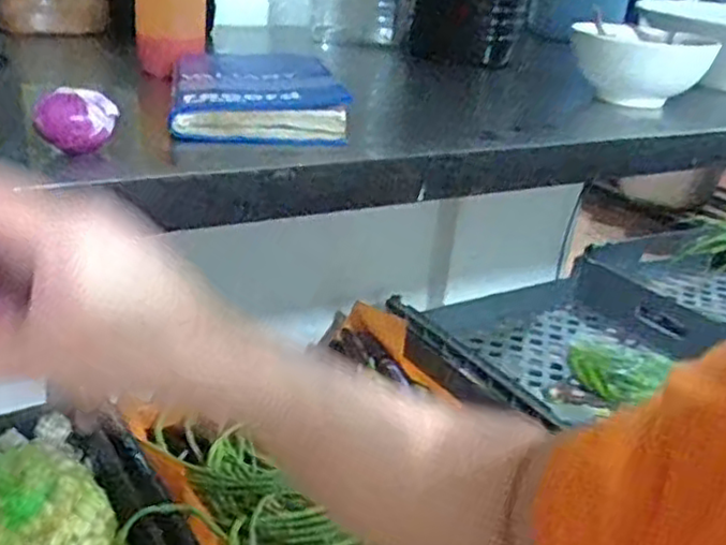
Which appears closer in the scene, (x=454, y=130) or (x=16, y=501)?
(x=16, y=501)

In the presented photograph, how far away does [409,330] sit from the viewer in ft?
4.386

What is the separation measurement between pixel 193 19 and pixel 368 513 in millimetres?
553

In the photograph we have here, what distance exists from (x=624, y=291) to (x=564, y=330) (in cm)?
20.9

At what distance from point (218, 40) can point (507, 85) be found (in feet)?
1.364

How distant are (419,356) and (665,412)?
3.263ft

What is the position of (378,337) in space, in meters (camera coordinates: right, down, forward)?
(0.026, 0.113, 1.294)

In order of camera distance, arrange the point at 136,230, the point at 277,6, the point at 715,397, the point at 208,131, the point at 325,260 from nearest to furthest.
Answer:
the point at 715,397
the point at 136,230
the point at 208,131
the point at 277,6
the point at 325,260

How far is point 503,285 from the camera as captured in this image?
1.723 metres

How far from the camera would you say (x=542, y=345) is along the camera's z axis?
1568 millimetres

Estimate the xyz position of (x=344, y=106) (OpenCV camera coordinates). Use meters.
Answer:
(-0.014, -0.127, 0.580)

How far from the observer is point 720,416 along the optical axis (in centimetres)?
23.9

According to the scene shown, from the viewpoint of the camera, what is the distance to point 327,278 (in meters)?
1.700

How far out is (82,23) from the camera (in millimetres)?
921

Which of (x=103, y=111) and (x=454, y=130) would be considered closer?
(x=103, y=111)

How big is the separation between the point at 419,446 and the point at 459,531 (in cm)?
4.9

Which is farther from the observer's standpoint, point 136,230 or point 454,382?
point 454,382

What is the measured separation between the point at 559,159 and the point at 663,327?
3.583 ft

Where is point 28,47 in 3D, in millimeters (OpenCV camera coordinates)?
(-395, -264, 877)

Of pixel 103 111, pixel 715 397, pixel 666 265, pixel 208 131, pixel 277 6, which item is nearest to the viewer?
pixel 715 397

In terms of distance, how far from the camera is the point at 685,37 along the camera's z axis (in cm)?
90.0

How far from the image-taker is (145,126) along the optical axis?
3.110 feet

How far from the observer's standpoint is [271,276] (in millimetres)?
1706
